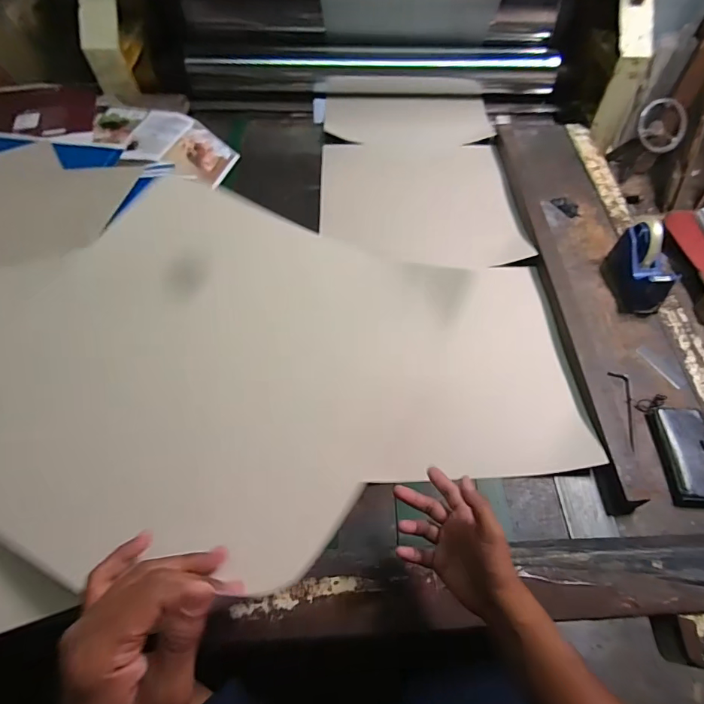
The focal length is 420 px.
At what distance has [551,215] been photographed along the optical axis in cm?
95.4

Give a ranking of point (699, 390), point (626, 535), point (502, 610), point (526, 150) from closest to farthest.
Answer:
point (502, 610) < point (626, 535) < point (699, 390) < point (526, 150)

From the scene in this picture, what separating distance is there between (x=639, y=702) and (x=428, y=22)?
1921mm

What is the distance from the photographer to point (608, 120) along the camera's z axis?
1.152m

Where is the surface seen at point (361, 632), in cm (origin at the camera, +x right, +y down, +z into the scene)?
(1.4, 35.6, 50.0)

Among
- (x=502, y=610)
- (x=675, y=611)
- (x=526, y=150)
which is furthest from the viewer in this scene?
(x=526, y=150)

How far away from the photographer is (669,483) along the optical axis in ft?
1.901

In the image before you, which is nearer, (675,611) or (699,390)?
(675,611)

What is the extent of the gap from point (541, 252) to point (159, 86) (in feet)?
3.655

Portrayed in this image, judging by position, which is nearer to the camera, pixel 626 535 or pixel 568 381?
pixel 626 535

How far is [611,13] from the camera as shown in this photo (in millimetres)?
1114

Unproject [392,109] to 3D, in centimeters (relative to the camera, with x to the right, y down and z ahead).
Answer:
(12.8, -67.4, 127.2)

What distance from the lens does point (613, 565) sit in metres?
0.502

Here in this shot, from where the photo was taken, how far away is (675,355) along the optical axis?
725 mm

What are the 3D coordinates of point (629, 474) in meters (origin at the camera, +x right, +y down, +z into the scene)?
(0.401, 0.177, 0.554)

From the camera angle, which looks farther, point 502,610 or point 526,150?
point 526,150

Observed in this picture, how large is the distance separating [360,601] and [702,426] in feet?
1.945

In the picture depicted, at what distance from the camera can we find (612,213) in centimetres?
98.3

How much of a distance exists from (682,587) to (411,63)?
142.9 cm

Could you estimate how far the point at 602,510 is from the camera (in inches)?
22.11

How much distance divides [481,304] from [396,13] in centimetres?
84.3

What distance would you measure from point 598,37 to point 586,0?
96 mm

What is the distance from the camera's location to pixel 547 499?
0.582 meters
